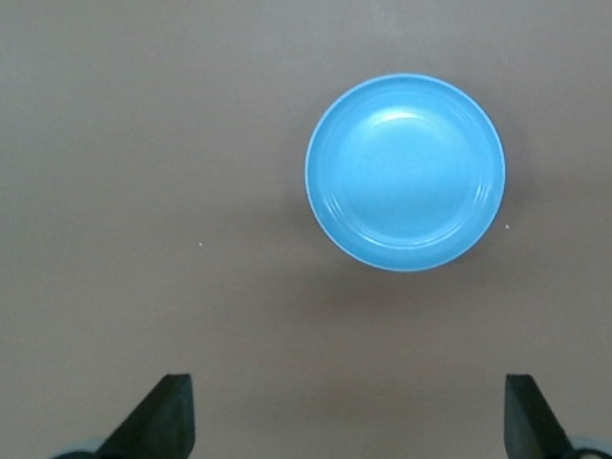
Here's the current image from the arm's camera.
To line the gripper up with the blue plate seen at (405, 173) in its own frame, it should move 3.3cm right and 4.1cm up.
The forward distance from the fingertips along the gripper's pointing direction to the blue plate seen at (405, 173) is 38.7cm.
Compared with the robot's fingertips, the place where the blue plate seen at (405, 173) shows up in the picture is higher.
